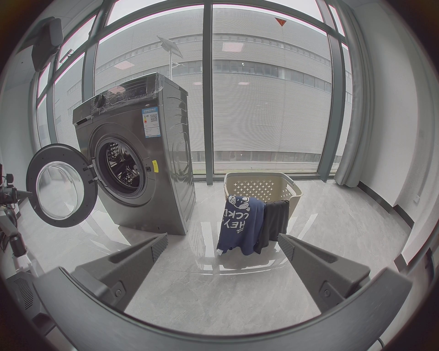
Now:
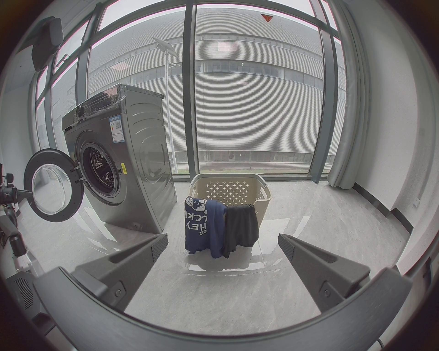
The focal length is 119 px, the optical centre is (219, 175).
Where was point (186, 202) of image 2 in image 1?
[229, 200]
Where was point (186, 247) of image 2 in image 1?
[219, 247]
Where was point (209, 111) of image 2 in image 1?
[226, 110]
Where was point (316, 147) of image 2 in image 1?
[324, 148]
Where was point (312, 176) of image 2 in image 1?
[321, 175]
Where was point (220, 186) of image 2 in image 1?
[248, 184]
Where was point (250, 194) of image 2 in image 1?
[274, 191]
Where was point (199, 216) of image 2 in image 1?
[241, 214]
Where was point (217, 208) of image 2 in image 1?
[258, 205]
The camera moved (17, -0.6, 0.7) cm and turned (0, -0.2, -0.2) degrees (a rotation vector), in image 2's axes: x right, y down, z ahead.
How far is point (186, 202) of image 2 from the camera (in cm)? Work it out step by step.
Same point in image 1: (229, 200)
Lens distortion: small
With the camera's turn undone = (229, 200) rotated by (0, 0.2, 0.2) degrees = (229, 200)
Parallax in x = 229 - 186 = 43 px
Pixels from centre = 229 - 219 = 10 px
Depth = (focal length * move right - pixels from centre * move ahead) / parallax = (119 * 17 - 10 * 0.7) / 43 = (2023 - 7) / 43 = 2016 / 43 = 46.9 cm
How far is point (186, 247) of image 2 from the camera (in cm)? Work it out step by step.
Same point in image 1: (219, 247)
Lens distortion: too large to triangulate
Estimated depth ≈ 54.1 cm
